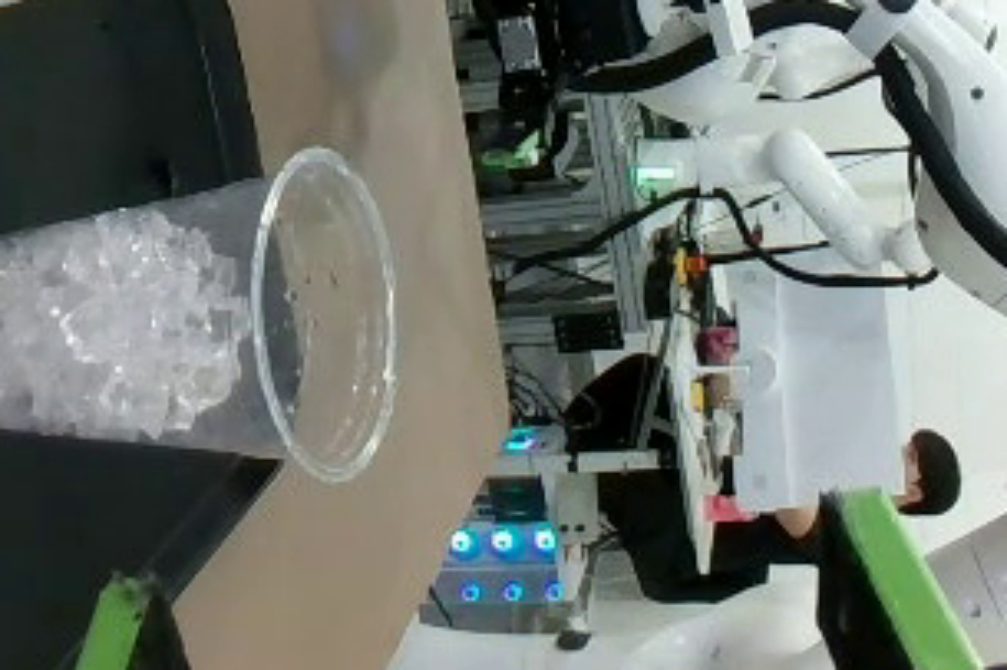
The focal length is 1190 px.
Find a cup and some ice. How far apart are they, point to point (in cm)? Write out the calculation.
Cup: pixel (219, 318), depth ≈ 29.5 cm
Ice: pixel (104, 325), depth ≈ 31.0 cm
Gap across the image ≈ 3.6 cm
Depth gap = 31.0 − 29.5 = 1.5 cm
Distance = √(gap across the image² + depth gap²) = √(3.6² + 1.5²) = 3.9 cm
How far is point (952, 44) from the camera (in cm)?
74.0
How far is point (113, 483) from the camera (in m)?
0.471
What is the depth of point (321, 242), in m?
0.355
